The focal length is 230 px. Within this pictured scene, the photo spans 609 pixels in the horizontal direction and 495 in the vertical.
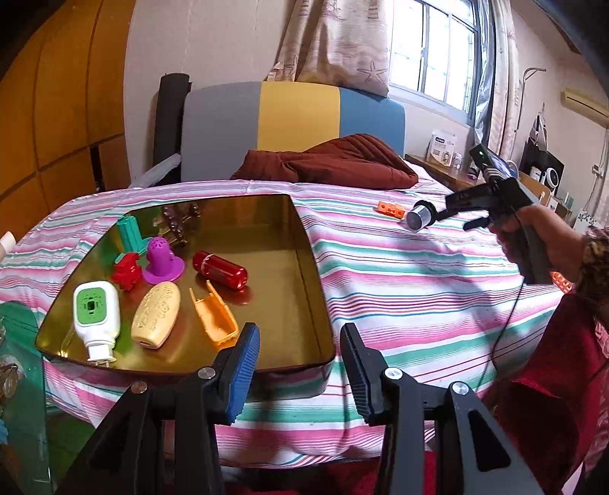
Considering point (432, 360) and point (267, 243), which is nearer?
point (432, 360)

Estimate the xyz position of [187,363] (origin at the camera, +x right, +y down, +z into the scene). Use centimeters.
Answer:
(-9.7, 8.5, 17.4)

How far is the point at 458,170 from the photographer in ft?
3.974

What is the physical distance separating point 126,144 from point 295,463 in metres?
1.693

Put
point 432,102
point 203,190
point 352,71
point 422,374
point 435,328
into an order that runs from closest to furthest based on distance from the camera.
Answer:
point 422,374, point 435,328, point 203,190, point 352,71, point 432,102

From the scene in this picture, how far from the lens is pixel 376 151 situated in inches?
25.86

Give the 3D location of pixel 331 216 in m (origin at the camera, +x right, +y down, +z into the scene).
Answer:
(0.056, -0.086, 0.409)

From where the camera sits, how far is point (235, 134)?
0.922 m

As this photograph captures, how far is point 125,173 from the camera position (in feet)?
3.558

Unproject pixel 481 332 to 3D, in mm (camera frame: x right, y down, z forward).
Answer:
(225, 82, 216)

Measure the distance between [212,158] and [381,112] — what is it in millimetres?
866

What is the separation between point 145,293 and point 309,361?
0.652ft

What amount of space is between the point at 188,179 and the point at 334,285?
102.5 centimetres

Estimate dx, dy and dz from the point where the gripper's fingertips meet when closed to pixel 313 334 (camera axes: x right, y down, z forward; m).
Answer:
(0.013, 0.029, 0.078)

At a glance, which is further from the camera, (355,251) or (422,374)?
(355,251)

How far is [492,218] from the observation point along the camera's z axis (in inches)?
9.58

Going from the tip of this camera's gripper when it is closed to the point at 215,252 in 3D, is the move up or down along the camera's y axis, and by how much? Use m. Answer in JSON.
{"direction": "up", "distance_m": 0.052}

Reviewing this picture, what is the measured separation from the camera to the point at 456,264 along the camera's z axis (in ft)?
1.094

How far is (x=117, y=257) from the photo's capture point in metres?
0.273

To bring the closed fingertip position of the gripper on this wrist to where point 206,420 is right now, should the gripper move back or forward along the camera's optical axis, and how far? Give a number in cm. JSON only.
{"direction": "back", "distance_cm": 7.7}

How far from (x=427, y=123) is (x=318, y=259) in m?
1.563

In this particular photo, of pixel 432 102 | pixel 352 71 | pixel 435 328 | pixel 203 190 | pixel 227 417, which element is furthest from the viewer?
pixel 432 102

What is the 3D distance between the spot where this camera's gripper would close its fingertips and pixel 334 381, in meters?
0.083

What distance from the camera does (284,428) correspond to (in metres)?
0.144

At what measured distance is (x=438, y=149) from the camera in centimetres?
109.5

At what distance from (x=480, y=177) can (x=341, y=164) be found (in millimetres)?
1486
